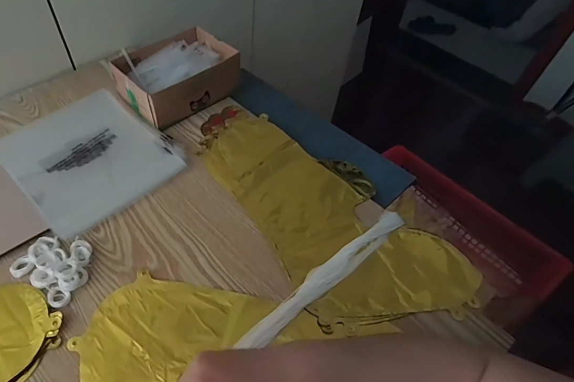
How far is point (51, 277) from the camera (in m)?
0.447
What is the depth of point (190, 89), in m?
0.601
